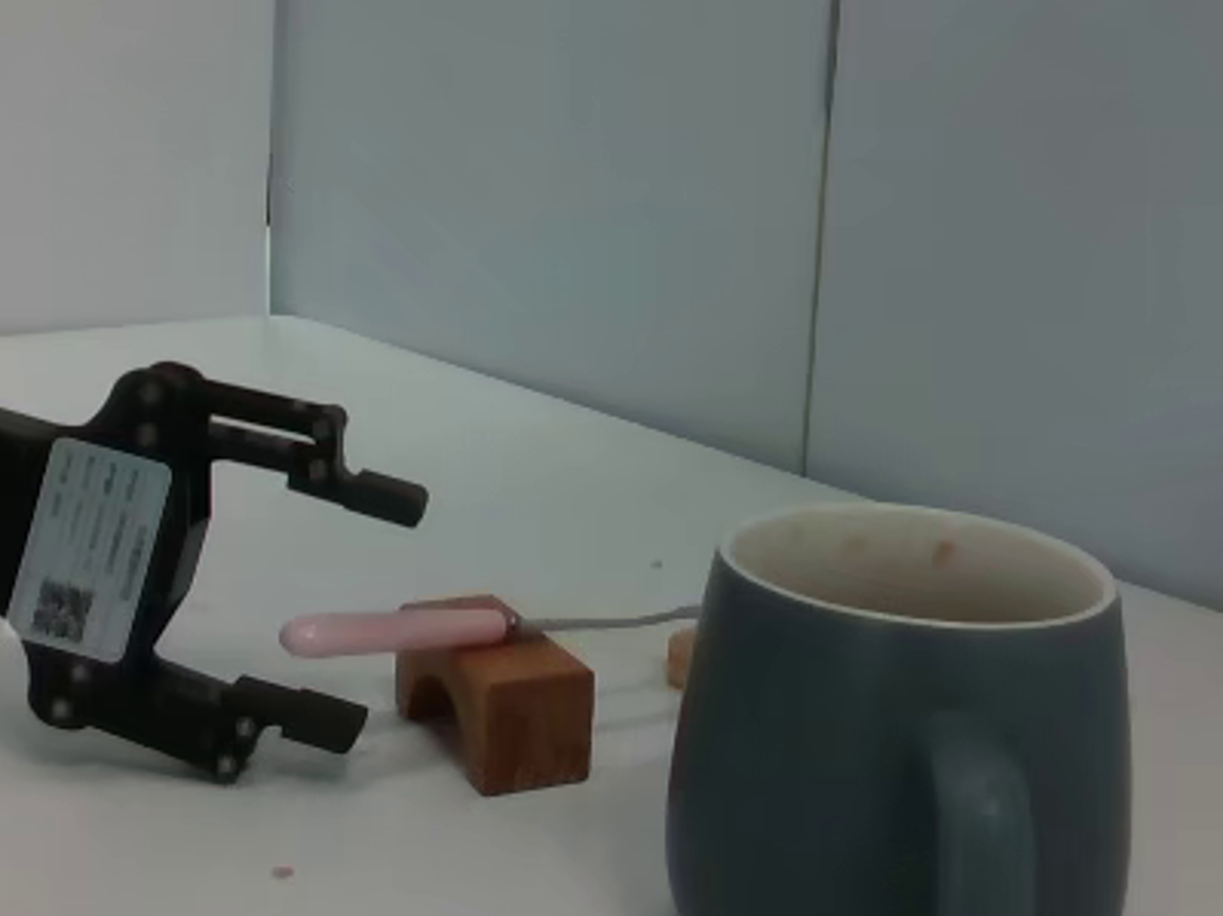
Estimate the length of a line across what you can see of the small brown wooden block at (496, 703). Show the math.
Actual span: about 3.5 cm
Opposite edges: (490, 648), (508, 791)
Span in the image = sqrt((508 - 490)^2 + (791 - 648)^2) = 144 px
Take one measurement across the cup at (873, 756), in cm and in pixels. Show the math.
Actual span: about 8.7 cm
Opposite edges: (675, 756), (1126, 756)
Span in the image = 1126 - 675 = 451 px
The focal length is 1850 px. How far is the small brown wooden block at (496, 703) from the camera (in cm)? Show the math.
Depth = focal length * actual span / span in the image = 1850 * 3.5 / 144 = 45.0 cm
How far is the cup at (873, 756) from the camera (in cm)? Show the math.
Depth = focal length * actual span / span in the image = 1850 * 8.7 / 451 = 35.7 cm
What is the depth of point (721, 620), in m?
0.368
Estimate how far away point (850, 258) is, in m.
0.733
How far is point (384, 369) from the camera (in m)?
0.924
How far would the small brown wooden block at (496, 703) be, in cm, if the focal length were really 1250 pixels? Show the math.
Depth = focal length * actual span / span in the image = 1250 * 3.5 / 144 = 30.4 cm
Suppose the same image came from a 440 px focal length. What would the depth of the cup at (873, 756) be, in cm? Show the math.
Depth = focal length * actual span / span in the image = 440 * 8.7 / 451 = 8.5 cm
